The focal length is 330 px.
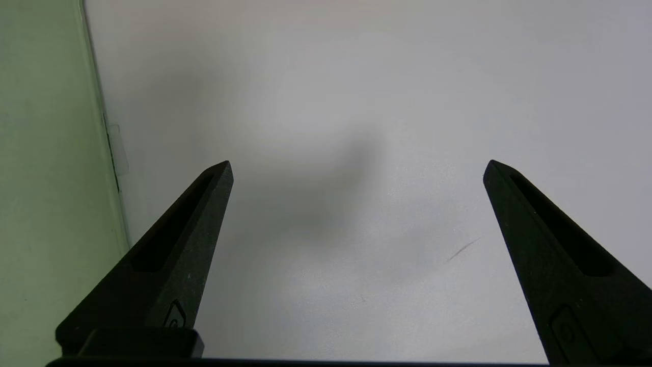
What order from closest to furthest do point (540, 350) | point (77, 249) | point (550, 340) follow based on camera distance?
point (550, 340), point (77, 249), point (540, 350)

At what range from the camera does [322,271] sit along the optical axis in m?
0.207

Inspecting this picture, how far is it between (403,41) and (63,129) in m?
0.219

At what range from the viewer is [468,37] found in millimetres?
225

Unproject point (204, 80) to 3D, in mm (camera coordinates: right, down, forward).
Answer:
(-78, -66, 207)

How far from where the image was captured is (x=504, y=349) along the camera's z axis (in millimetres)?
215

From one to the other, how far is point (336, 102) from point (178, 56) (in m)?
0.104

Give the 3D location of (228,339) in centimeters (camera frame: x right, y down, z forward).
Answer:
(-6.1, 9.4, 20.0)

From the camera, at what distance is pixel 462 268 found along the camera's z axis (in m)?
0.216

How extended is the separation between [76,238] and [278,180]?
12.4cm

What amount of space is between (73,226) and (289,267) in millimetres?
130

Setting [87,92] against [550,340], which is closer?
[550,340]

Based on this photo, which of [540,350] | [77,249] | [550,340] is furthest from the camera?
[540,350]

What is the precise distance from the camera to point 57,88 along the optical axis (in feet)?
0.646

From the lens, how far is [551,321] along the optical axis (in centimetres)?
7.9

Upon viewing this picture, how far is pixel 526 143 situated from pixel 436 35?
0.096m

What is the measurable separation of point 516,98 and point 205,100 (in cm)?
20.8

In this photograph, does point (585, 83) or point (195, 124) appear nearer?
point (195, 124)

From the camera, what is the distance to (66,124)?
0.196 m

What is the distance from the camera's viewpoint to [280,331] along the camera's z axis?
0.203 metres

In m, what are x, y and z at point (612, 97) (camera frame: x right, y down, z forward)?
(0.202, -0.063, 0.233)

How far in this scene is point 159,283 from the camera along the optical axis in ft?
0.224
